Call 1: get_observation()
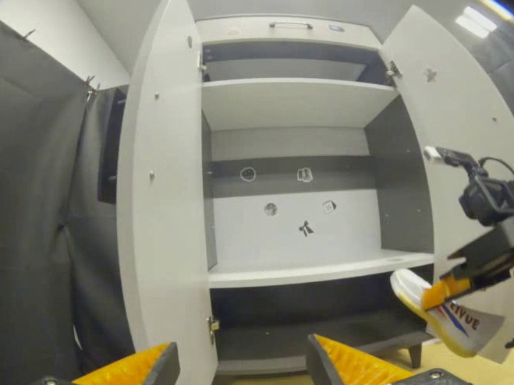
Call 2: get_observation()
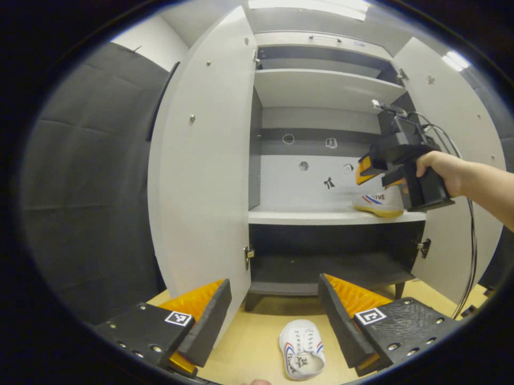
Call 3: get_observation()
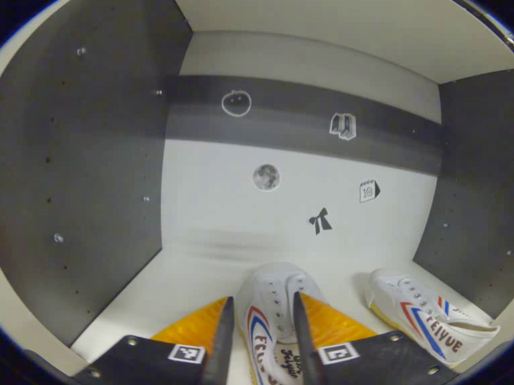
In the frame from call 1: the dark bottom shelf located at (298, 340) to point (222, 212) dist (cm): 43
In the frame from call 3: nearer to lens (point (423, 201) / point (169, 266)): point (169, 266)
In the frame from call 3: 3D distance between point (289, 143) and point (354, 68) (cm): 21
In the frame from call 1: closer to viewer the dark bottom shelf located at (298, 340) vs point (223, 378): point (223, 378)
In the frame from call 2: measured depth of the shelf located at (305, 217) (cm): 35
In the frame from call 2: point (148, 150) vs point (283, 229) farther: point (148, 150)
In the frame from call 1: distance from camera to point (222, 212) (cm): 68
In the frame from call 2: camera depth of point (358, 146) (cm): 55
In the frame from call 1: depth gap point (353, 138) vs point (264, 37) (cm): 18
